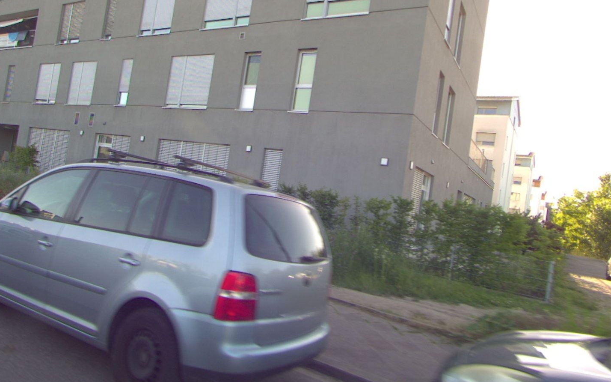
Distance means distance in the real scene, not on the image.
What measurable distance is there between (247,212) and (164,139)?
60.3ft

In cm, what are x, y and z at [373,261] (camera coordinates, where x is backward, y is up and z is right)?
(-837, -134, 133)

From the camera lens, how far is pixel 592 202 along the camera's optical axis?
4258cm

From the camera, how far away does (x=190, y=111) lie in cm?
1933

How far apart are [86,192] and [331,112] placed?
1284cm

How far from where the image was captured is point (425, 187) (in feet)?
58.4

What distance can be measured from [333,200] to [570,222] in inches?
1569

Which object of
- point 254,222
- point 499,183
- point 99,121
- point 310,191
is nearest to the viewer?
point 254,222

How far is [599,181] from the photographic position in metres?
45.2

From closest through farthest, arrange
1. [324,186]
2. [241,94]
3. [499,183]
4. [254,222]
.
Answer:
[254,222] → [324,186] → [241,94] → [499,183]

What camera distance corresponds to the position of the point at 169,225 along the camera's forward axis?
116 inches

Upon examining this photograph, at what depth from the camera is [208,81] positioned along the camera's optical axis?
62.6 ft

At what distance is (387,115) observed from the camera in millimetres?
14693

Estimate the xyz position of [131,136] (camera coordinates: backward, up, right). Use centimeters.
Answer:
(-2119, 265, -883)

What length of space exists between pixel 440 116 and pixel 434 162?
6.05ft

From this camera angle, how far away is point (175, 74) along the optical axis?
2022 centimetres

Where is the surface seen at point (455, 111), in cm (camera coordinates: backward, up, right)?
(-1977, 356, 695)

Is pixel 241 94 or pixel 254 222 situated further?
pixel 241 94

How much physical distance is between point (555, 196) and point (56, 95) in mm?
45893

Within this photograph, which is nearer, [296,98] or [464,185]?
[296,98]

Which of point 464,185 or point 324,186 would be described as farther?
point 464,185

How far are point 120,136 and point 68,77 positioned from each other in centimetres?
622

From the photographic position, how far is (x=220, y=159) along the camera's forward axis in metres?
18.3
